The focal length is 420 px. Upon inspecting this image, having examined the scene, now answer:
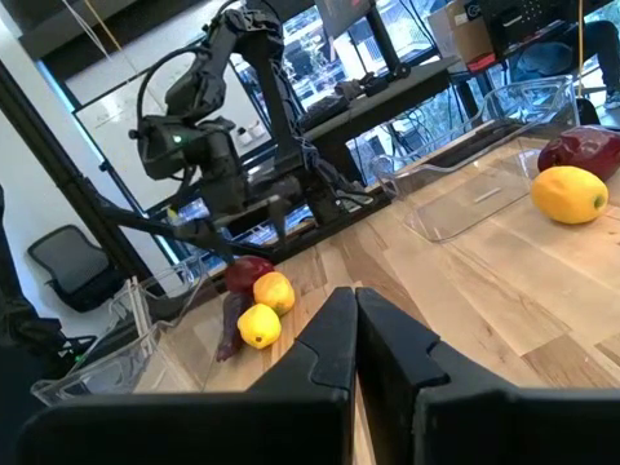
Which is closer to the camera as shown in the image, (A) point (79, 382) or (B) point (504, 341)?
(B) point (504, 341)

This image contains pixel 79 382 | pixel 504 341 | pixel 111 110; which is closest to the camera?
pixel 504 341

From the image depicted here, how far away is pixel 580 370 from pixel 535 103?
1.773 feet

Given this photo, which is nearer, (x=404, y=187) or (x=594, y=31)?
(x=404, y=187)

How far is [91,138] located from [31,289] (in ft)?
4.008

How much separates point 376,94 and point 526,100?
0.455 metres

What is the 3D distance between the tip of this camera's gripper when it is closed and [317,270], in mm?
549

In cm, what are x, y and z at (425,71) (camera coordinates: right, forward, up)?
(29.5, 106.0, 41.1)

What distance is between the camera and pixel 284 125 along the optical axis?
72.1cm

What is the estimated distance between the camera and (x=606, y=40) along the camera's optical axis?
2534mm

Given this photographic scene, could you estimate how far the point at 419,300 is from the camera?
1.459 feet

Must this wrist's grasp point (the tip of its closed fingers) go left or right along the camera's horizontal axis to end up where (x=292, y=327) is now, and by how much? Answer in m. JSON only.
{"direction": "left", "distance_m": 0.035}

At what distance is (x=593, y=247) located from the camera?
376 millimetres

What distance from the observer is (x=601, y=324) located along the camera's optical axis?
298 millimetres

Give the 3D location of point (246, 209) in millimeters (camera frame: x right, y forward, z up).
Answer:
(-87, 575, 31)

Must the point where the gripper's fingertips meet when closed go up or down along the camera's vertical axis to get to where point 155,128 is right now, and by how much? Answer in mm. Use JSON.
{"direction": "up", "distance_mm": 144}

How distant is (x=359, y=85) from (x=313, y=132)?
328 mm

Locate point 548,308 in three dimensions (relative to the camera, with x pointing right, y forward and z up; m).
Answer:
(0.197, 0.340, -0.062)

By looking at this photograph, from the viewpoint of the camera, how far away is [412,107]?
1052mm

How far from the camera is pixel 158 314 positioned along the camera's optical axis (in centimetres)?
75.8

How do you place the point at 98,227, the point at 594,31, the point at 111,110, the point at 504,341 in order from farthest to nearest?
the point at 111,110
the point at 594,31
the point at 98,227
the point at 504,341

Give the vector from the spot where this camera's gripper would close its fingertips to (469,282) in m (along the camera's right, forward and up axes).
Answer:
(0.151, 0.318, -0.033)

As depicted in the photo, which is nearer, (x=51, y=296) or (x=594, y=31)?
(x=594, y=31)

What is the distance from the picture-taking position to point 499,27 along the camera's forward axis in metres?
2.054

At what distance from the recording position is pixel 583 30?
2.100m

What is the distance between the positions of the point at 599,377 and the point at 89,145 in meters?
3.621

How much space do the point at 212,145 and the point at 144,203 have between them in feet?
9.990
